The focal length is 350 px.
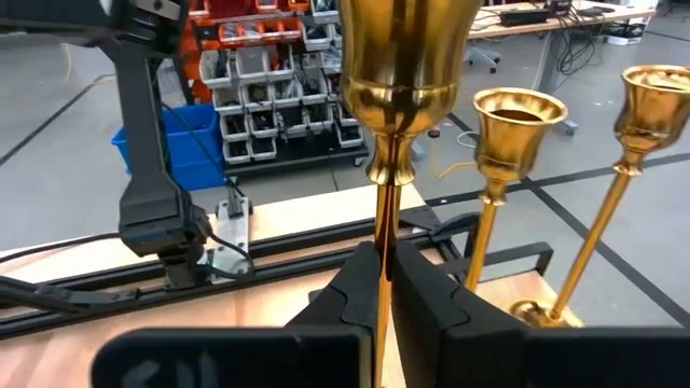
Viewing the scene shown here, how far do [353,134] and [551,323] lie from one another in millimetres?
2120

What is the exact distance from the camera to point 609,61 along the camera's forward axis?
12.209 feet

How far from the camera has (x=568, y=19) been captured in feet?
6.950

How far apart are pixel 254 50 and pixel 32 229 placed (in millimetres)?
1605

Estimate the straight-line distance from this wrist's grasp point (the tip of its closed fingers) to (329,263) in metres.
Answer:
0.413

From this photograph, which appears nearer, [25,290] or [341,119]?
[25,290]

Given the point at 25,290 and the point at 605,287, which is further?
the point at 605,287

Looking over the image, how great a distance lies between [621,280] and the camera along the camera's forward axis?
150.3cm

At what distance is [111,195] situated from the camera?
7.137 feet

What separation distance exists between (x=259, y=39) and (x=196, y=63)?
0.679 meters

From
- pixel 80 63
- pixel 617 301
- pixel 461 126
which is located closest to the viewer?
pixel 617 301

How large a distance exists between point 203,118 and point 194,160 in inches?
15.07

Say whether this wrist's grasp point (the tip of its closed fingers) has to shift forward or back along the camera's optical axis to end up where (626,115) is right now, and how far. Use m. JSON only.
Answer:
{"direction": "forward", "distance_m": 0.049}

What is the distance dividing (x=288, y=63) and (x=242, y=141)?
0.547 m

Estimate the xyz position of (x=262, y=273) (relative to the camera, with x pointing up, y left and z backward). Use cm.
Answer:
(-10.9, 12.0, -50.1)

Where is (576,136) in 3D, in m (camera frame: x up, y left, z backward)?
(0.445, -1.682, -2.539)

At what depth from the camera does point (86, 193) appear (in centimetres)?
221.0

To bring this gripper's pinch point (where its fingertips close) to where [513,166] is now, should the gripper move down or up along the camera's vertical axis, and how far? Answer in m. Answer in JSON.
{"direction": "up", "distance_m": 0.031}

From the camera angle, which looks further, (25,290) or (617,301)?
(617,301)

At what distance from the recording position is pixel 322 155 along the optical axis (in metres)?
2.253

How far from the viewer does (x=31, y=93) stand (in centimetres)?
395.6

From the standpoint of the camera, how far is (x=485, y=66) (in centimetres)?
389.2

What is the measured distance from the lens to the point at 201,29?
6.349 feet

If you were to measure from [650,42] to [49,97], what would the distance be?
22.720 ft

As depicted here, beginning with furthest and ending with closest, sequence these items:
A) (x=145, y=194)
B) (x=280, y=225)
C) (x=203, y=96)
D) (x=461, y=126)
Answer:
(x=461, y=126) > (x=203, y=96) > (x=280, y=225) > (x=145, y=194)

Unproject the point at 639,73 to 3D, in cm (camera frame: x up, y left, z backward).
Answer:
(5.5, -13.2, -15.6)

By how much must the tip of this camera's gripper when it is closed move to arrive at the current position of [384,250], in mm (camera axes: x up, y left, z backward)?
(4, 0, 13)
